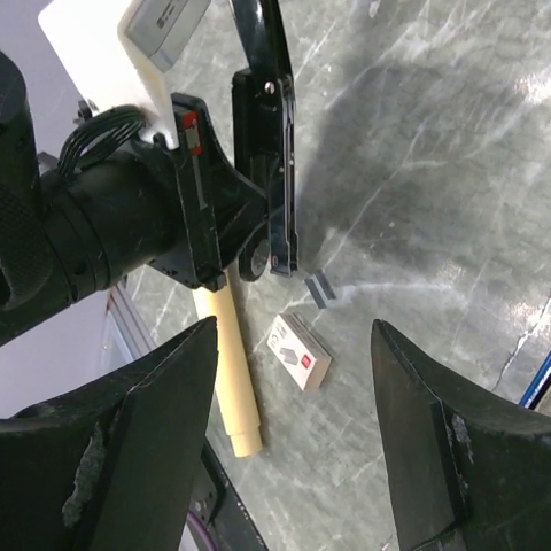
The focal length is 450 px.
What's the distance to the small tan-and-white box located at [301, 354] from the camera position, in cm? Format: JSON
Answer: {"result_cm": 32.7}
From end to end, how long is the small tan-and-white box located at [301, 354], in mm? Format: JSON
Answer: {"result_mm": 59}
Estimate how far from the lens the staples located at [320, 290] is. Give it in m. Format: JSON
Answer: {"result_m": 0.332}
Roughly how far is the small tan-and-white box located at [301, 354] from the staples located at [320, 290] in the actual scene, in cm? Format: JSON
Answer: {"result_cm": 4.8}
